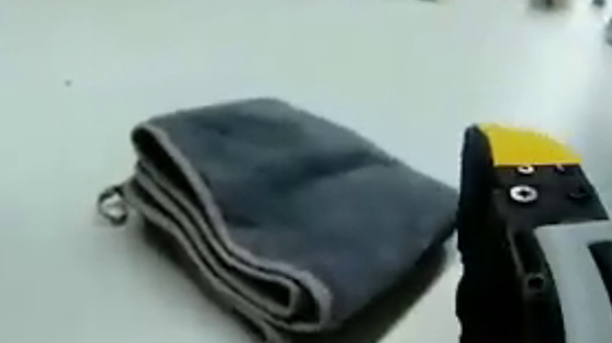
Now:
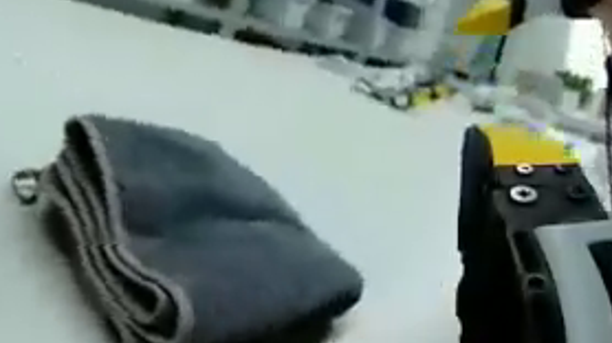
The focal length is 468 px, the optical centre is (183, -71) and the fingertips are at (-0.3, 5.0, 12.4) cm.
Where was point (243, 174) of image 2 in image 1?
[314, 125]
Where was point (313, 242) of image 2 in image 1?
[408, 174]
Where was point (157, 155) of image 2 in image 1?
[230, 137]
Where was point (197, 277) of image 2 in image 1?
[317, 254]
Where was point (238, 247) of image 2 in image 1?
[342, 206]
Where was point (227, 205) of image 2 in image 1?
[314, 165]
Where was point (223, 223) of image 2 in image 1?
[317, 185]
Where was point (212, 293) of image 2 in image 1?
[336, 266]
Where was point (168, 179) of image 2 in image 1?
[247, 158]
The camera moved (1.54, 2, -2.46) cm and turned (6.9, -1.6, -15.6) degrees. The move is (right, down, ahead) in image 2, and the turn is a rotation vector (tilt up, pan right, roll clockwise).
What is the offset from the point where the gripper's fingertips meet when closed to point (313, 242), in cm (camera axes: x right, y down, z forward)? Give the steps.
In image 1: (408, 174)
Lens distortion: significant, but it mostly cancels in the depth
Corrected for the turn = (408, 174) rotated by (-6.9, 1.6, 15.6) degrees = (354, 315)
Disparity in y = 315 − 242 = 73 px
Pixels from centre = 315 − (-71) = 386 px
Depth = (focal length × move down − pixels from centre × move ahead) ÷ disparity = (468 × 2 − 386 × (-2.46)) ÷ 73 = (936 − (-949.56)) ÷ 73 = 1885.56 ÷ 73 = 25.8 cm
Right of the camera ≈ 8.9 cm
Down from the camera ≈ 21.5 cm
Offset = (right, down, depth) − fingertips = (8.9, 21.5, 25.8) − (-0.3, 5.0, 12.4) = (9.2, 16.5, 13.4) cm
Between the fingers? no
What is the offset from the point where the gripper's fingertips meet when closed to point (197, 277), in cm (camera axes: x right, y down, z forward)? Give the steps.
In image 1: (317, 254)
Lens distortion: too large to triangulate
Depth ≈ 18.7 cm
Right of the camera ≈ 0.7 cm
Down from the camera ≈ 17.6 cm
Offset = (right, down, depth) − fingertips = (0.7, 17.6, 18.7) − (-0.3, 5.0, 12.4) = (1.0, 12.6, 6.3) cm
Between the fingers? no
